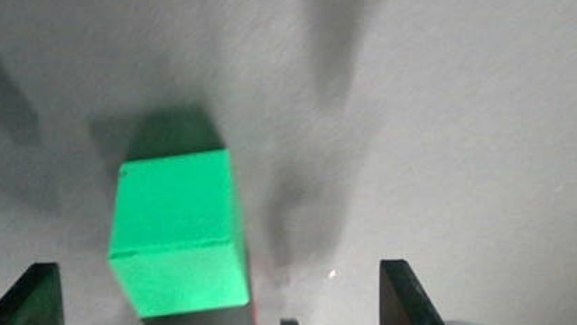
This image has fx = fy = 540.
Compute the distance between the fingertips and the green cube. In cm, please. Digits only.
3.3
